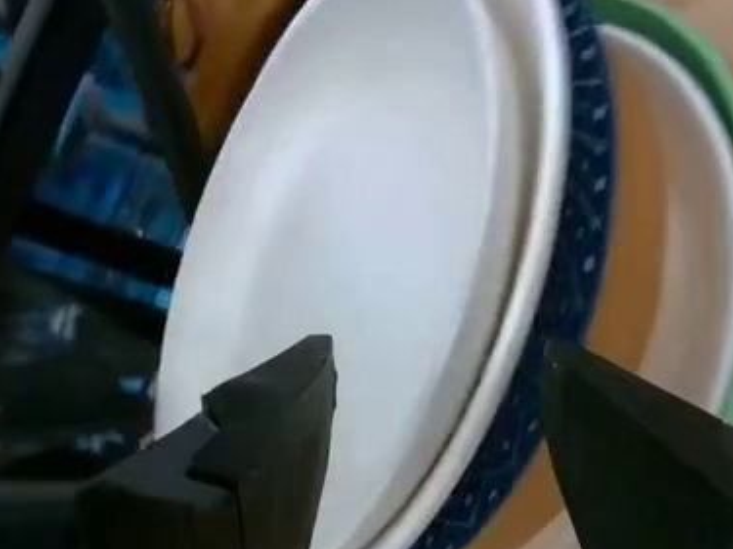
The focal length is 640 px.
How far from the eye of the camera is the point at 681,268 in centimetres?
15.7

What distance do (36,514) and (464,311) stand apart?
0.099 metres

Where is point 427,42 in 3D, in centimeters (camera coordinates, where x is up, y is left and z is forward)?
(6.8, -1.8, 18.3)

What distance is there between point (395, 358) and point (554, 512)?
5.7 cm

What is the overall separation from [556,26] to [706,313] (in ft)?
0.252

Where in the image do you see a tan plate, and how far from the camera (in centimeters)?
[649,311], 15.5 centimeters

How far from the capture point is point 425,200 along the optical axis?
0.594ft

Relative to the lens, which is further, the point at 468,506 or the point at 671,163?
the point at 671,163

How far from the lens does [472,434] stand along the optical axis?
0.408 ft

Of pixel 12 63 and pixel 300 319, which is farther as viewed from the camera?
pixel 12 63

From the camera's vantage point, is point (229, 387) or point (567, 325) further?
point (567, 325)

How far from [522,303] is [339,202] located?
11.1cm

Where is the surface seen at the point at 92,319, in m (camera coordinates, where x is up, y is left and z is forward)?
(-0.015, 0.093, 0.215)

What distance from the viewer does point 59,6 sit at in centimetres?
59.0

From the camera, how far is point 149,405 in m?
0.240

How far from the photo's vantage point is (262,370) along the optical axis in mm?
91

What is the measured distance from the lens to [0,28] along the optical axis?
714mm

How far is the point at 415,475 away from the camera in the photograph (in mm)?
130
